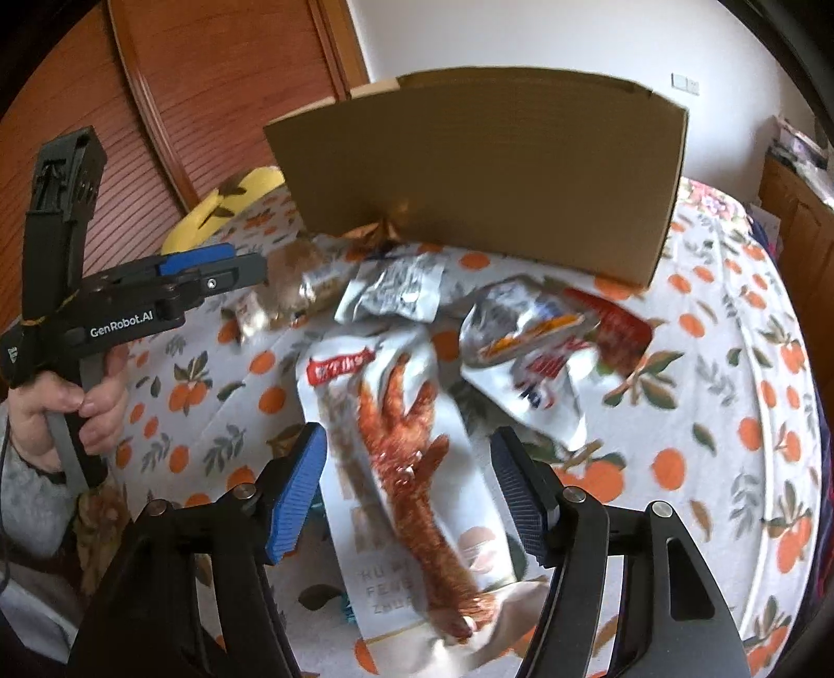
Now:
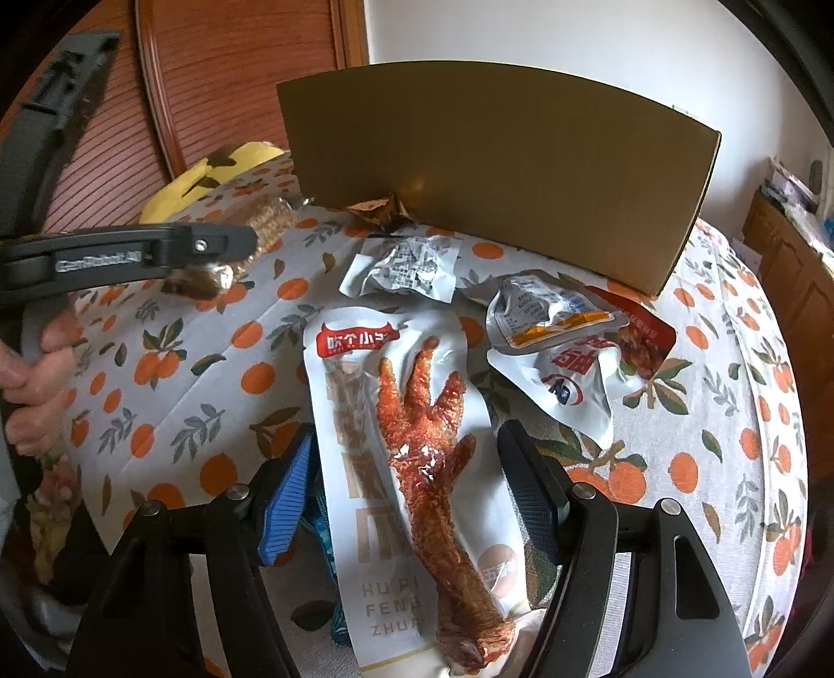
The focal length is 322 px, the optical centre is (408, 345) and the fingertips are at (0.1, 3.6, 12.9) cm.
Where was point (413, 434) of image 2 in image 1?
[389, 440]
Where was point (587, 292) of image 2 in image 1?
[564, 295]
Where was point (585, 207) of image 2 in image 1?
[560, 210]
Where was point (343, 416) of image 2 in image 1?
[335, 433]
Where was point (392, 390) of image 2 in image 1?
[370, 406]
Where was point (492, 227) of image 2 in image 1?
[478, 238]
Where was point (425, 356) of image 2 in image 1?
[397, 372]
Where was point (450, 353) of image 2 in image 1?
[424, 367]
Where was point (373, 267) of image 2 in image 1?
[364, 293]
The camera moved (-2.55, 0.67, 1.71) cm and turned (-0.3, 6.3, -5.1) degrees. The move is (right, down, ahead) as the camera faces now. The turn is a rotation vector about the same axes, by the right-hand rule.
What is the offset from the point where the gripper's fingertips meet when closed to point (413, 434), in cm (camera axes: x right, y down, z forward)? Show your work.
Match in image 1: (389, 440)
Lens distortion: small
With the camera's turn undone = (389, 440) rotated by (0.3, -6.3, 5.1) degrees = (345, 436)
Shift in x = 345 - 413 = -68 px
Pixels from centre = 345 - 408 = -63 px
Depth = (focal length · move right - pixels from centre · move ahead) / shift = (322 · (-2.55) - (-63) · 1.71) / (-68) = (-821.1 - (-107.73)) / (-68) = -713.37 / (-68) = 10.5 cm
Right of the camera = (x - centre x) · depth / focal length = (413 - 408) · 10.5 / 322 = 0.2 cm
Down from the camera = (y - centre y) · depth / focal length = (434 - 345) · 10.5 / 322 = 2.9 cm
From the fingertips = (right, down, depth) - fingertips = (0.2, 2.9, 10.5) - (0.1, 3.6, 12.9) = (0.1, -0.7, -2.4) cm
Between the fingers? maybe
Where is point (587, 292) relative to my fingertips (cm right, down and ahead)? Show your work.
Match in image 1: (564, 295)
Lens distortion: too large to triangulate
Estimated depth ≈ 14.4 cm
Right of the camera ≈ 9.1 cm
Down from the camera ≈ -2.7 cm
From the fingertips = (right, down, depth) - fingertips = (9.1, -2.7, 14.4) - (0.1, 3.6, 12.9) = (9.0, -6.3, 1.5) cm
Between the fingers? no
